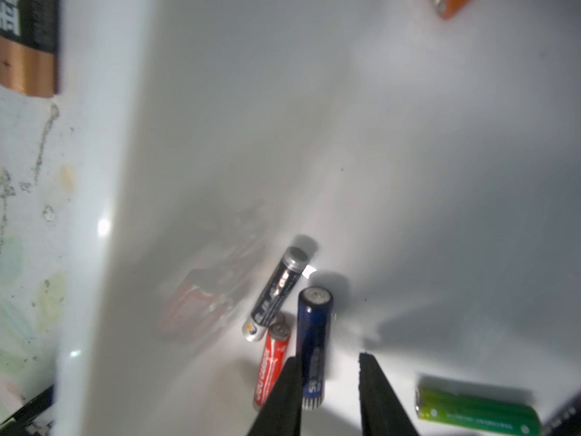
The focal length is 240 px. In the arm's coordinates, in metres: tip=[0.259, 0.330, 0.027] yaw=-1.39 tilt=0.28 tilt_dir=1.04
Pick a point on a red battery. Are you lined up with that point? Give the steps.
Red battery: pixel (278, 330)
Going straight down, the gripper lands at: (325, 358)
Gap right in the picture ≈ -0.020 m
Gap up in the picture ≈ 0.006 m
Picture right, in the arm's axes = (cos(yaw), sin(yaw)) = (cos(-1.39), sin(-1.39)) = (0.180, -0.984)
Picture up, in the arm's axes = (-sin(yaw), cos(yaw)) = (0.984, 0.180)
Move = gap right · picture right + gap up · picture up = -0.020 · (0.180, -0.984) + 0.006 · (0.984, 0.180) = (0.002, 0.021) m
Target = tip + move = (0.259, 0.330) + (0.002, 0.021) = (0.261, 0.351) m
Distance to move = √(0.002² + 0.021²) = 0.021 m
Lined up (within 0.02 m)? 0.021 ≥ 0.02, so no
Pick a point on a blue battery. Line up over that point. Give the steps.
Blue battery: pixel (315, 307)
Going straight down, the gripper lands at: (325, 358)
Gap right in the picture ≈ -0.004 m
Gap up in the picture ≈ 0.021 m
Picture right, in the arm's axes = (cos(yaw), sin(yaw)) = (cos(-1.39), sin(-1.39)) = (0.180, -0.984)
Picture up, in the arm's axes = (-sin(yaw), cos(yaw)) = (0.984, 0.180)
Move = gap right · picture right + gap up · picture up = -0.004 · (0.180, -0.984) + 0.021 · (0.984, 0.180) = (0.020, 0.008) m
Target = tip + move = (0.259, 0.330) + (0.020, 0.008) = (0.279, 0.338) m
Distance to move = √(0.020² + 0.008²) = 0.022 m
Lined up already (within 0.02 m)? 0.022 ≥ 0.02, so no
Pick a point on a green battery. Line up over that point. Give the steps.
Green battery: pixel (474, 412)
Going straight down, the gripper lands at: (325, 358)
Gap right in the picture ≈ 0.059 m
Gap up in the picture ≈ -0.018 m
Picture right, in the arm's axes = (cos(yaw), sin(yaw)) = (cos(-1.39), sin(-1.39)) = (0.180, -0.984)
Picture up, in the arm's axes = (-sin(yaw), cos(yaw)) = (0.984, 0.180)
Move = gap right · picture right + gap up · picture up = 0.059 · (0.180, -0.984) + (-0.018) · (0.984, 0.180) = (-0.007, -0.061) m
Target = tip + move = (0.259, 0.330) + (-0.007, -0.061) = (0.252, 0.269) m
Distance to move = √((-0.007)² + (-0.061)²) = 0.061 m
Lined up already (within 0.02 m)? 0.061 ≥ 0.02, so no
